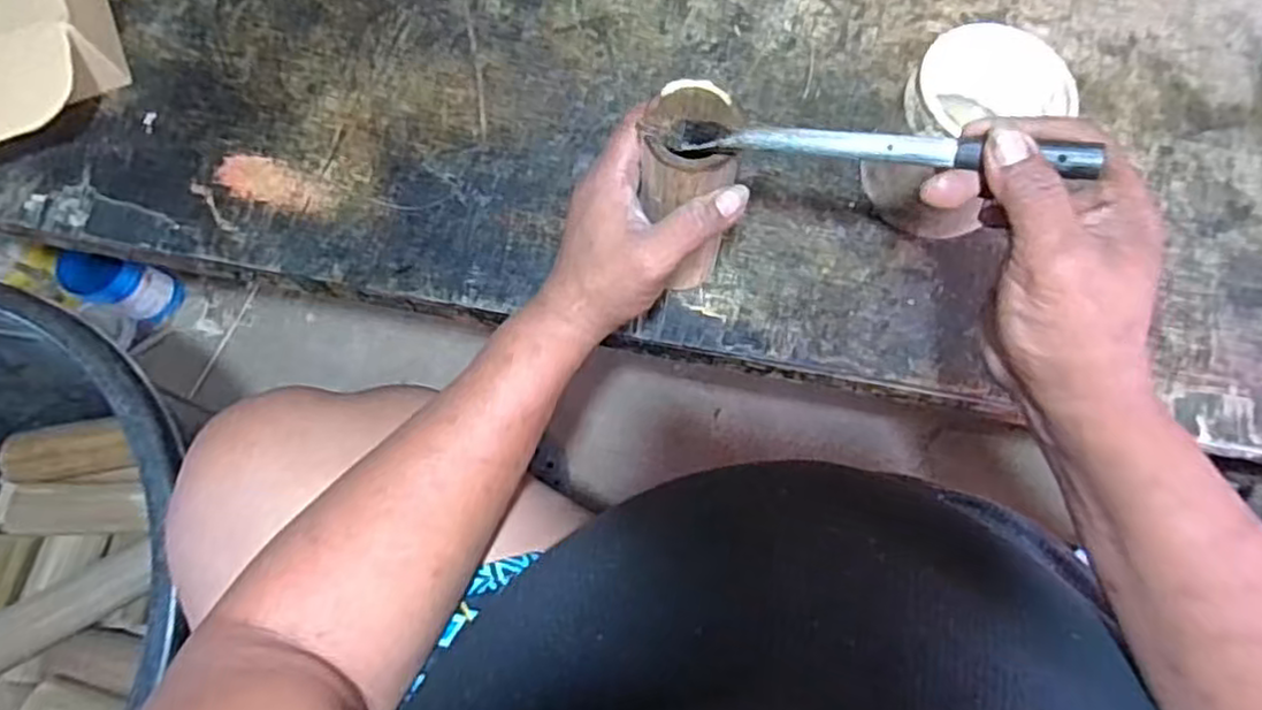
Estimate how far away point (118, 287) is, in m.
1.014
